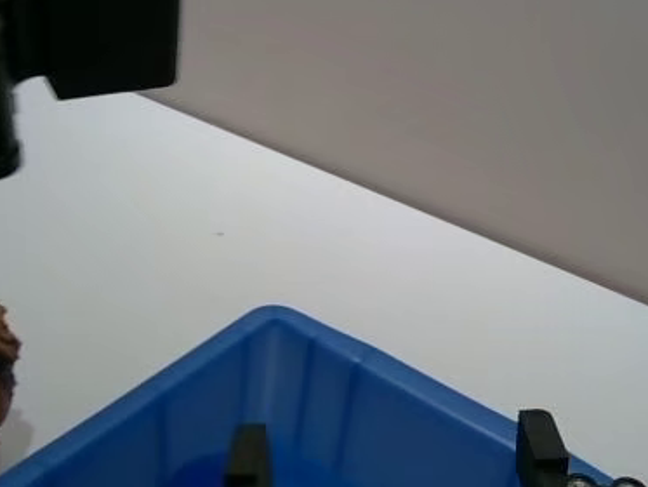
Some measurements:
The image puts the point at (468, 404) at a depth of 10 in.
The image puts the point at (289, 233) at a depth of 20 in.
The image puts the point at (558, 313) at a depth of 18 in.
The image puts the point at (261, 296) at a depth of 17 in.
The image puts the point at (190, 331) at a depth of 16 in.
